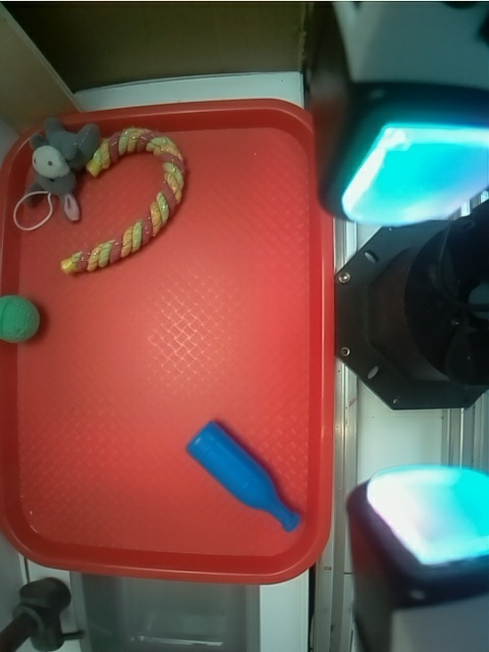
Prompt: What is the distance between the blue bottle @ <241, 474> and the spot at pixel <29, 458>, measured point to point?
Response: 0.206m.

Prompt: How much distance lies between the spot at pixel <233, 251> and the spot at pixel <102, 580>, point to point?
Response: 0.337m.

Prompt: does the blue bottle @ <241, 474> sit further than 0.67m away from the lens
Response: No.

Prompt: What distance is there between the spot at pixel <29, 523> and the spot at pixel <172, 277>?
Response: 0.273m.

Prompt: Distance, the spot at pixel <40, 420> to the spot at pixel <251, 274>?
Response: 0.238m.

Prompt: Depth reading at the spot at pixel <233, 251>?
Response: 0.298m.

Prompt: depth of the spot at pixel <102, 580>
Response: 0.306m.

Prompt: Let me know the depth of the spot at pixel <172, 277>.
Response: 0.301m.

